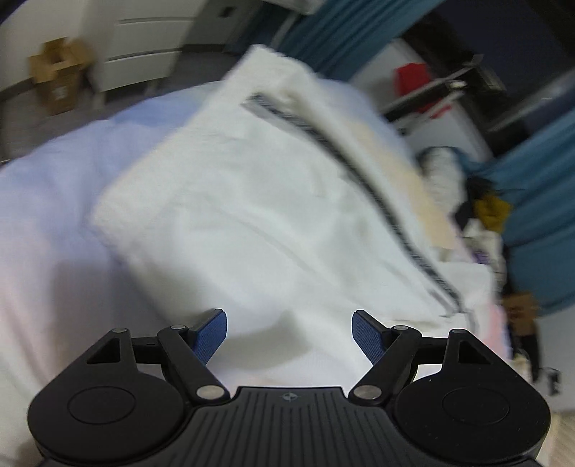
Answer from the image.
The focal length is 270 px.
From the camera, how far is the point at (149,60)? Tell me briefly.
From where the picture was taken, the point at (149,60) is about 34.7 in away.

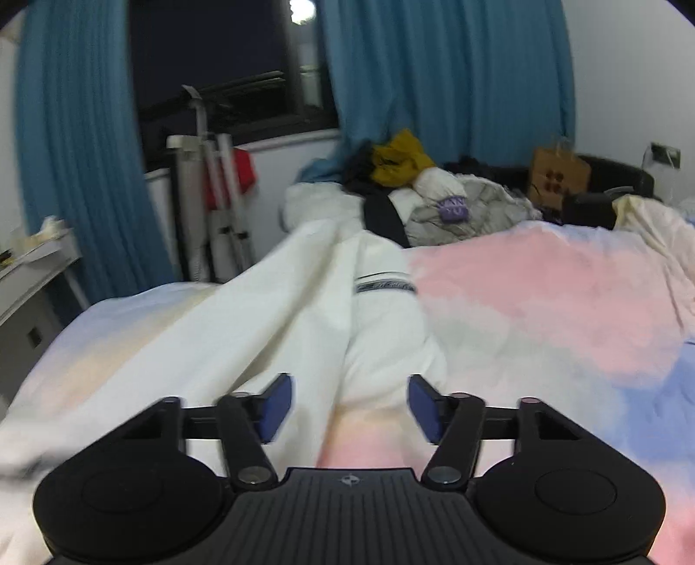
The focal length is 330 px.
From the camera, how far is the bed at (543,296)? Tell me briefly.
From where the picture was taken, the bed at (543,296) is about 13.8 in away.

